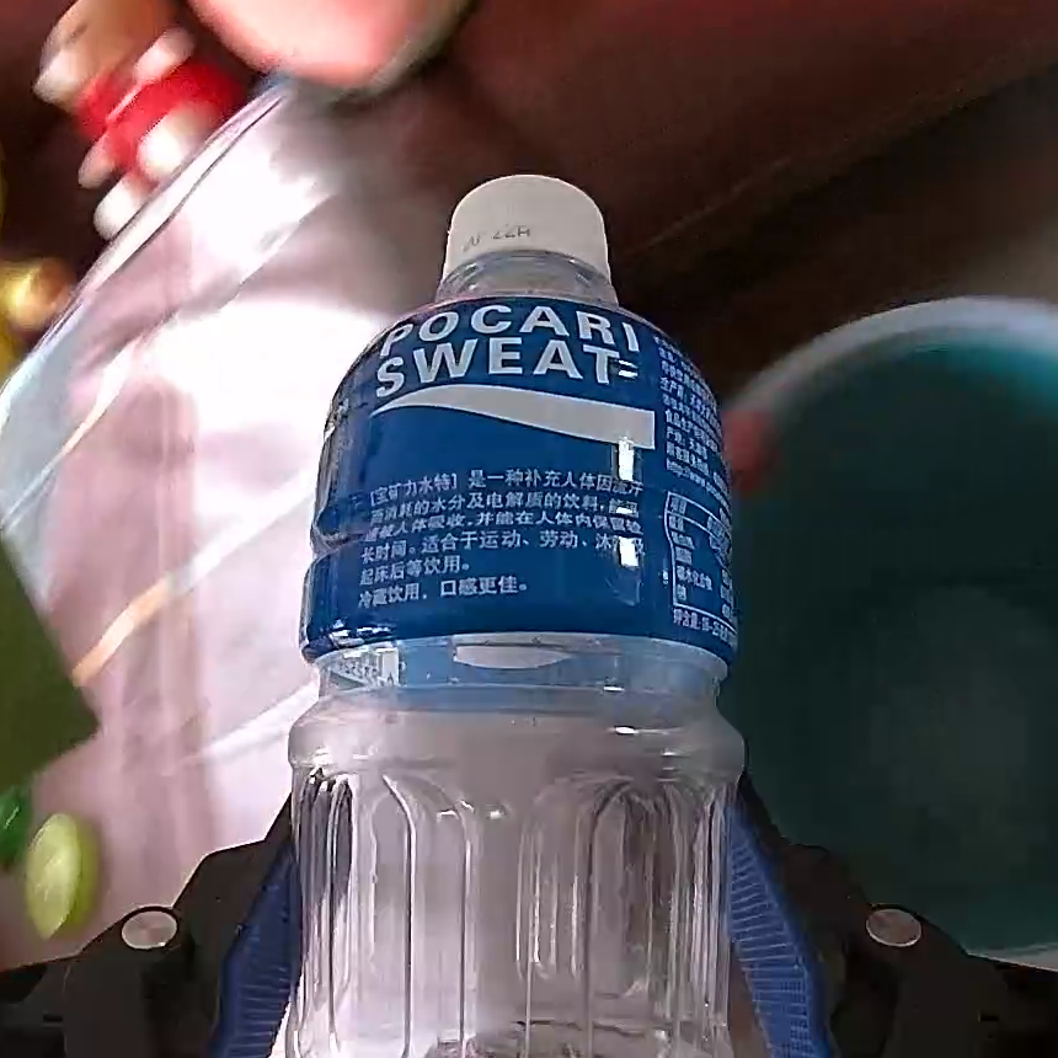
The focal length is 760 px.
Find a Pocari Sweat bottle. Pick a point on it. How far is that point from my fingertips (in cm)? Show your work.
Where the fingertips would meet: pixel (529, 803), depth ≈ 12.9 cm
Pocari Sweat bottle: pixel (518, 758), depth ≈ 8.6 cm
Forward = object depth - fingertip depth = 8.6 - 12.9 = -4.3 cm
Right of the fingertips ≈ -0.2 cm
Down from the fingertips ≈ -1.8 cm
Distance = √(forward² + right² + down²) = √((-4.3)² + (-0.2)² + (-1.8)²) = 4.7 cm
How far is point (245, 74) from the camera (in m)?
0.654
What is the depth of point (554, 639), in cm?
9.1
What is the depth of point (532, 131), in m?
0.451
